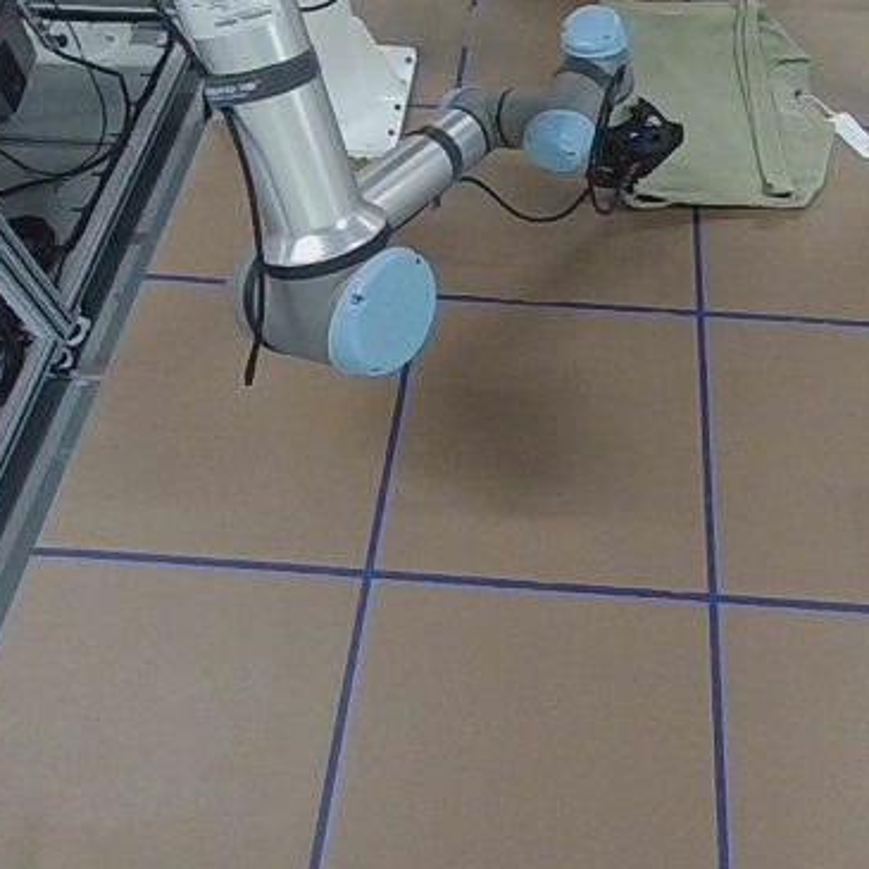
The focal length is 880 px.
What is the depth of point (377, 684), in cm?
95.2
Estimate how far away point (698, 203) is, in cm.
134.4
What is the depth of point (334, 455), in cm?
110.8
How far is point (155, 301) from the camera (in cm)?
123.8
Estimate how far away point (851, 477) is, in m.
1.093
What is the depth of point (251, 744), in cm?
91.5
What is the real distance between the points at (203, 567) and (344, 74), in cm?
77.1
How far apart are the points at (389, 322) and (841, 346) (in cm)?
70.2
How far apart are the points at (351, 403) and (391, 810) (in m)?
0.480
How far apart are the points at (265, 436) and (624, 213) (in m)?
0.617
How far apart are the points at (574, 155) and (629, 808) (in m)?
0.698
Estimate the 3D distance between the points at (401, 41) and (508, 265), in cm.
55.0
